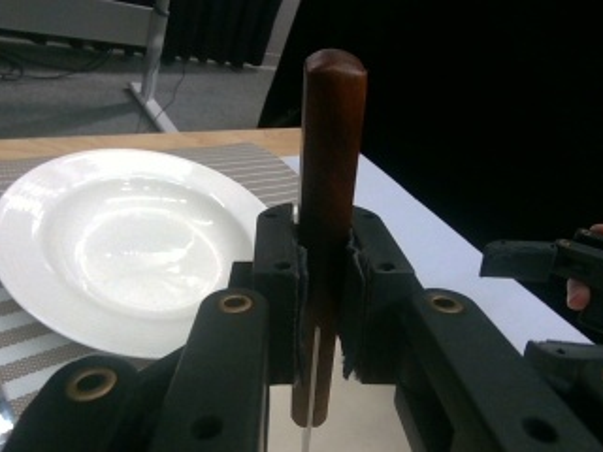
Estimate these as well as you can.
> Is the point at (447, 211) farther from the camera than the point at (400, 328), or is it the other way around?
the point at (447, 211)
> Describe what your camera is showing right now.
My black gripper is holding an upright brown wooden handle over a table, with a white dish on a striped mat to the left and another gripper partly visible on the right.
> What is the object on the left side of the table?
It is a round, shiny white dish with a wide rim.
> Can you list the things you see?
White dish, wooden handle, striped placemat, table, black gripper jaws
